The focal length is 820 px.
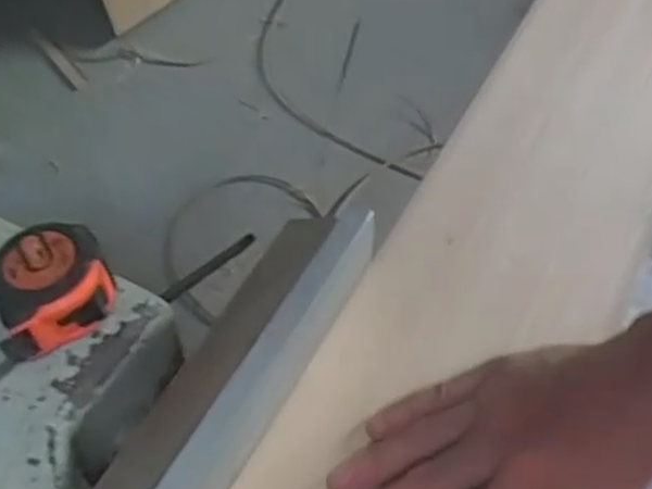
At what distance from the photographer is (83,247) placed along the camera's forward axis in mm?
462

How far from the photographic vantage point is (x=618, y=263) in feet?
1.83

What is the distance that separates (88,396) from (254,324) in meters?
0.10

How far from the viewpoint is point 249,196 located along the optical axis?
184.9 cm

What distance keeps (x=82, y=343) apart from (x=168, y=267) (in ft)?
4.84

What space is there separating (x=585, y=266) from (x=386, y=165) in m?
1.37

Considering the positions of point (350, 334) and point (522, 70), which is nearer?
point (350, 334)

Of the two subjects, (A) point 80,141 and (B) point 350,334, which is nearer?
(B) point 350,334

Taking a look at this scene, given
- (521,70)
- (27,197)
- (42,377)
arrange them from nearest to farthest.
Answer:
(42,377) → (521,70) → (27,197)

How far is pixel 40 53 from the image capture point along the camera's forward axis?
7.360ft

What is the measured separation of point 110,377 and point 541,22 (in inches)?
16.56

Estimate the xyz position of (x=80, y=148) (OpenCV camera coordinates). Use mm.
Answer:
(-641, -252, 2140)

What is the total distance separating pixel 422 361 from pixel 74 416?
20.3 centimetres

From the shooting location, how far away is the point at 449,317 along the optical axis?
0.51m

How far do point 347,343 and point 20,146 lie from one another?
1.84 meters

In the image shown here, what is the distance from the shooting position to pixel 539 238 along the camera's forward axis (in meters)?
0.56

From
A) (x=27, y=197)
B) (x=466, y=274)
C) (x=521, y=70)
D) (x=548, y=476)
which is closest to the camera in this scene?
(x=548, y=476)

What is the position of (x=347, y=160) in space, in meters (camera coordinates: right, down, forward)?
(0.053, -0.209, 2.033)

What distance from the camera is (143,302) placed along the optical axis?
49.8 cm

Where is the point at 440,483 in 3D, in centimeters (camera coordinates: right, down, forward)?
(5.7, 11.9, 41.0)

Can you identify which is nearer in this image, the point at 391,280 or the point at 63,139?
the point at 391,280

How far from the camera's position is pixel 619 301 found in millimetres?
543

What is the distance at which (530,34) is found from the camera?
63.1 cm
